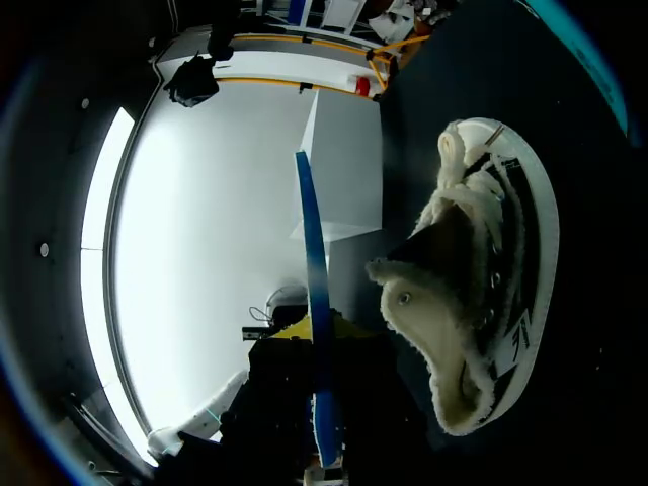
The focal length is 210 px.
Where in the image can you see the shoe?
[486,294]

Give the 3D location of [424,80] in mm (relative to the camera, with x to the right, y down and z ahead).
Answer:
(154, -249, 236)

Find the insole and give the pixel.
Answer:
(314,263)

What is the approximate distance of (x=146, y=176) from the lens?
1286 millimetres

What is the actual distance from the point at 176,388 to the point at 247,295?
1194 mm

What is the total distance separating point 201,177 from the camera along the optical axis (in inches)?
55.35

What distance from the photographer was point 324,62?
1.513 metres

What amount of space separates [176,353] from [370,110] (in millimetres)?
1962

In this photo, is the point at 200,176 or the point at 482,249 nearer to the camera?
the point at 482,249

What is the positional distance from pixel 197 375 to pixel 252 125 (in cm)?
213.7

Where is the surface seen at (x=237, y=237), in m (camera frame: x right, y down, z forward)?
(-0.634, -0.026, 1.453)

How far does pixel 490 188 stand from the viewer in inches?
3.67

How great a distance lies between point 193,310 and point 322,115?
1572 millimetres

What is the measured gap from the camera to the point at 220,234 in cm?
142.2

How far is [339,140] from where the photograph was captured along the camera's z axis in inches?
14.49

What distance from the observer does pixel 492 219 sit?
8.6 centimetres

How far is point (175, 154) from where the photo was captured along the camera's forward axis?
135.9 centimetres

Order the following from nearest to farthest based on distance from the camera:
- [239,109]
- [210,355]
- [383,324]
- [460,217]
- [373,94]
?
1. [460,217]
2. [383,324]
3. [210,355]
4. [239,109]
5. [373,94]

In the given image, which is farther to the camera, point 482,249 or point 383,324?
point 383,324
